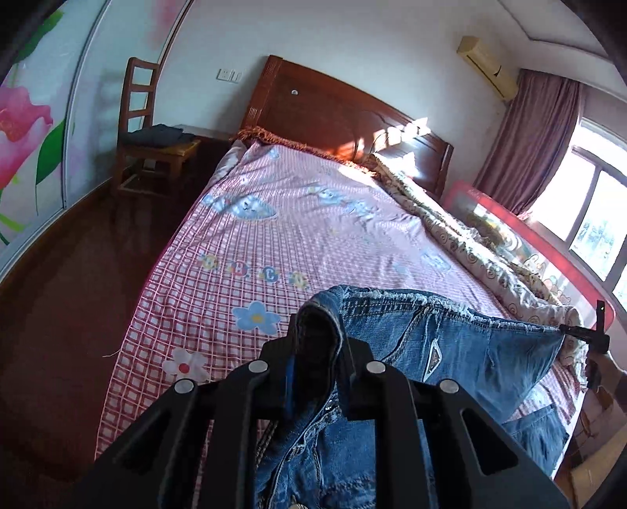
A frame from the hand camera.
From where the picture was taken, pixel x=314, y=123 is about 4.9 ft away.
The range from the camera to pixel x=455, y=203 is 5.9 ft.
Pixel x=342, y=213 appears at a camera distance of 2.5 ft.
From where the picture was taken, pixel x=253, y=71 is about 4.1 ft away.
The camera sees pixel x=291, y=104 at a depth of 4.6 ft.
